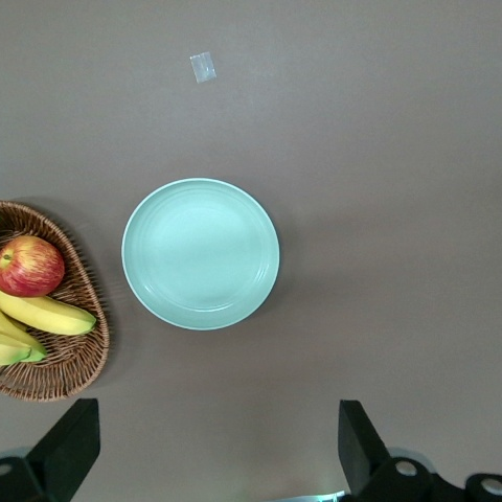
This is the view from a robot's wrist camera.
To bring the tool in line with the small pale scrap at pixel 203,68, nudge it left.
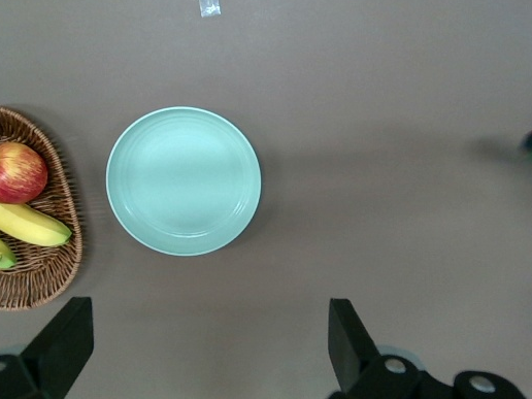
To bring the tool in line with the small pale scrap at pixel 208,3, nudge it left.
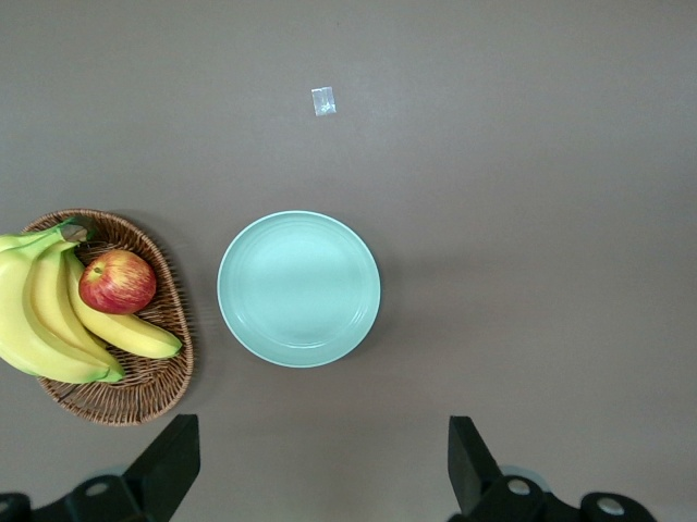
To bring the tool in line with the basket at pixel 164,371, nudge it left.
